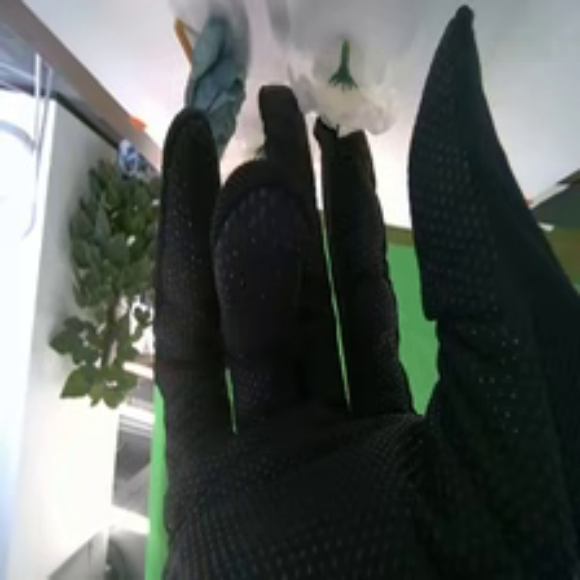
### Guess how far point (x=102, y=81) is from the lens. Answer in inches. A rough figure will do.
The camera is 7 inches from point (x=102, y=81).

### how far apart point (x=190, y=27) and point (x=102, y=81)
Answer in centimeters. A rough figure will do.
Estimated: 8 centimeters.

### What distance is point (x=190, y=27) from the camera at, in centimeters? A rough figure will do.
Its depth is about 14 centimeters.

